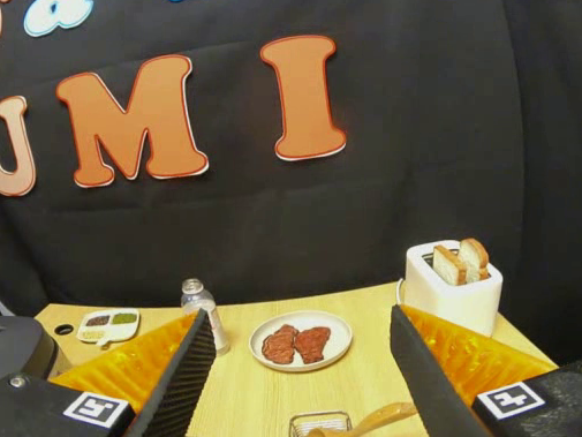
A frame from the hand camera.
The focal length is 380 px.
Q1. the camera and the table at 267,384 less than 300 mm apart? True or false?
A1. False.

Q2. Would you say the surface at 112,390 or the surface at 448,32 is farther from the camera?
A2. surface at 448,32

Q3. Which is closer to the camera if you compare the surface at 415,277 and the surface at 84,317?
A3. surface at 415,277

Q4. Of the surface at 140,219 and the surface at 408,68, which is a longer way from the camera?
A4. surface at 140,219

Q5. Need depth of the surface at 96,243 from the camera. In millimeters, please. A rough figure will do.
A5. 899

Q6. I need the actual distance from the table at 267,384 to the surface at 415,277, not the on-screen one. In millimeters, please. A rough figure will do.
A6. 334

Q7. If you stretched a string from the surface at 408,68 straight to the surface at 112,390, how long would it be? In millimeters, please. A rough figure will do.
A7. 856

